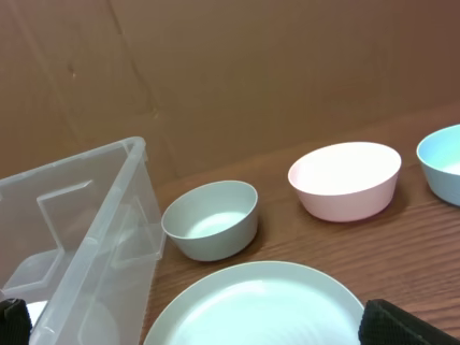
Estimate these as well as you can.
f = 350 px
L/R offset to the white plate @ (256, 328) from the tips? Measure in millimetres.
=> Close to 56 mm to the right.
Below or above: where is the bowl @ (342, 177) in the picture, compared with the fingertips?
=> In the picture, the bowl @ (342, 177) is above the fingertips.
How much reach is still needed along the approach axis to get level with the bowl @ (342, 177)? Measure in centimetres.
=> 33.5 cm in the pointing direction.
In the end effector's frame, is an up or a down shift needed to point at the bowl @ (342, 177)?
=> Shift down.
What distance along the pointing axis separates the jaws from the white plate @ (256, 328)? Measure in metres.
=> Close to 0.154 m.
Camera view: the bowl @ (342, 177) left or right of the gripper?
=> Going by the photo, right.
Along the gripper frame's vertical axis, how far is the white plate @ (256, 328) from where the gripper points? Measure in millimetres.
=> The gripper should go 161 mm down.
